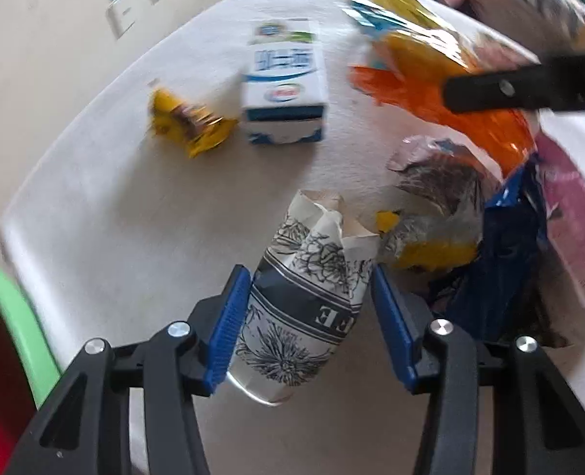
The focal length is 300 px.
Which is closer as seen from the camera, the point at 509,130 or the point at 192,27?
the point at 509,130

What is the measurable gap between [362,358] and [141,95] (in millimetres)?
266

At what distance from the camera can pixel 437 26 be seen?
175 millimetres

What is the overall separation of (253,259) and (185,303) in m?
0.049

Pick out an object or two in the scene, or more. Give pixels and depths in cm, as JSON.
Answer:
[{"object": "small yellow wrapper", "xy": [190, 124], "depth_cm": 16.9}, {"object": "crushed paper coffee cup", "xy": [309, 280], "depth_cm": 10.8}]

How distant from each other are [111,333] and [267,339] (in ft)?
0.382

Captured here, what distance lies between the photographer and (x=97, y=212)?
0.184 meters

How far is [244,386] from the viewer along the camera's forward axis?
4.53 inches

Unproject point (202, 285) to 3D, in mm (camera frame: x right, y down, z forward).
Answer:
(-52, 29, 168)

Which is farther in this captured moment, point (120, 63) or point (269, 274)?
point (120, 63)

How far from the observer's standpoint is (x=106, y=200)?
0.186 meters

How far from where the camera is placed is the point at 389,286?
0.100 metres

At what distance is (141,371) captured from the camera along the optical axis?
0.229 ft

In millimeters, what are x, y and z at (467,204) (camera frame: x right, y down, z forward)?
(99, -16, 148)

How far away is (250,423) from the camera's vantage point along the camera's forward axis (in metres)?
0.141

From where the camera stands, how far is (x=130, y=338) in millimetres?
157

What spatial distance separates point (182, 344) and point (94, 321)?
5.26 inches

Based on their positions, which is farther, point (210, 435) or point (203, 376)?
point (210, 435)
